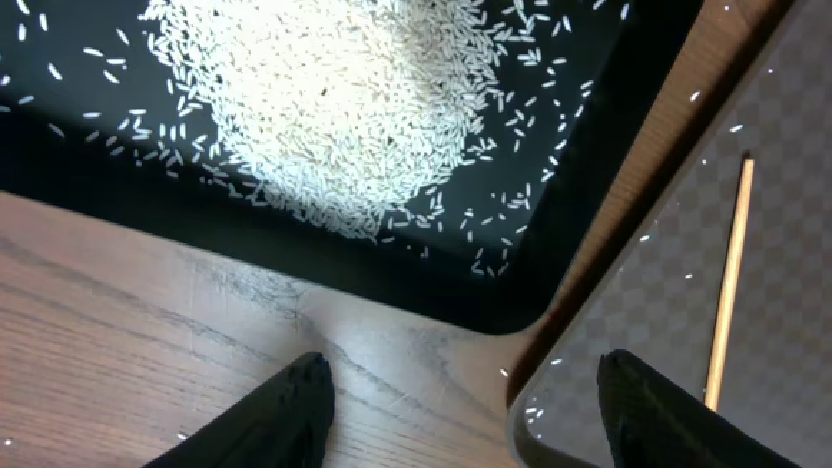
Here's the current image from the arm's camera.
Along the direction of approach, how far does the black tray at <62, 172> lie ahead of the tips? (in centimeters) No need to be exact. 11
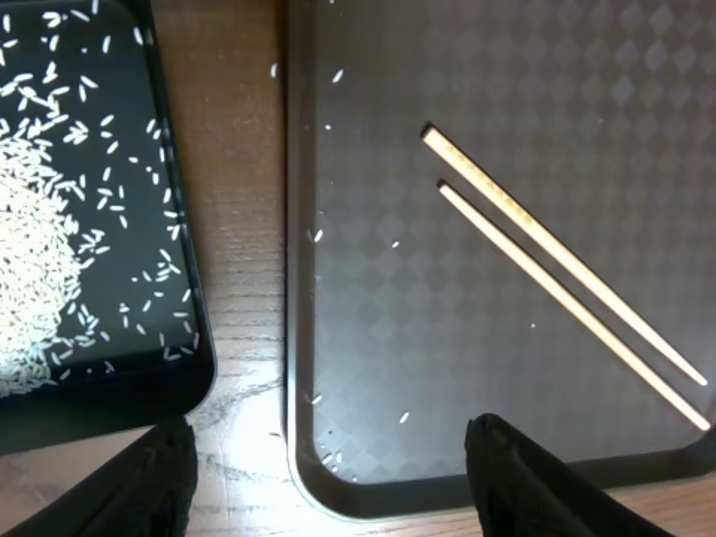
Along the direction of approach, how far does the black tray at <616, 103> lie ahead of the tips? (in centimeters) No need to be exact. 20
